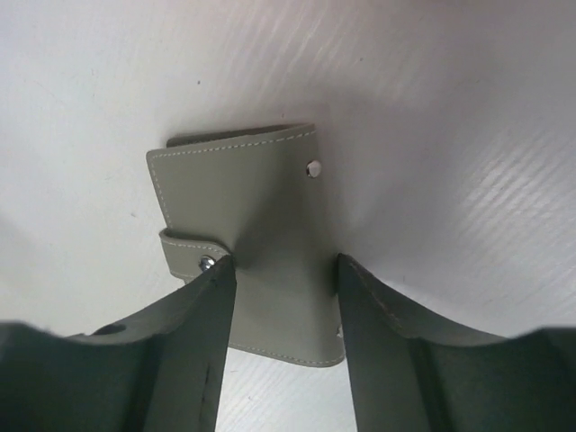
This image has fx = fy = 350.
The depth of the grey card holder seen at column 238, row 193 is 137 millimeters.
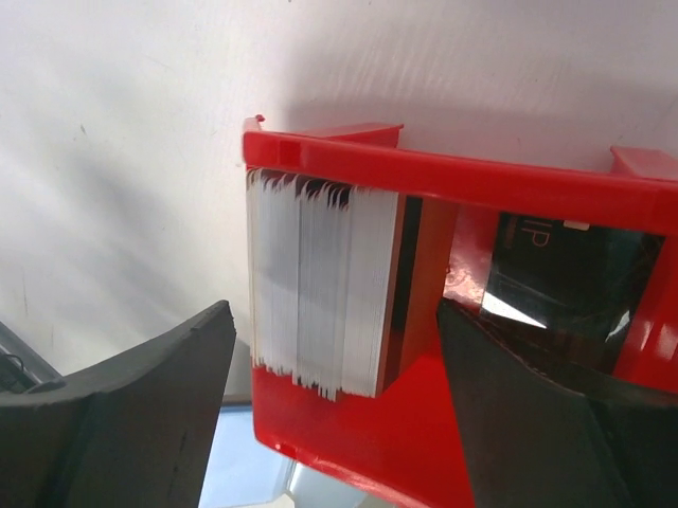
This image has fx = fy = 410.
The depth of the white card seen at column 319, row 287 is 153 millimeters.
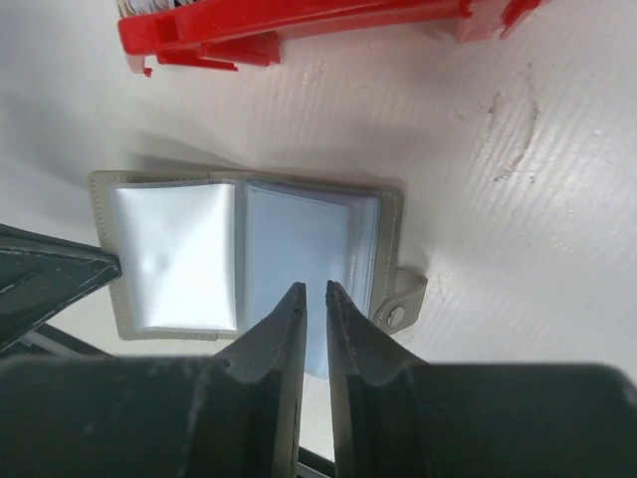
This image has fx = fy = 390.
The depth of the table seen at column 518, row 219 is 175 millimeters.
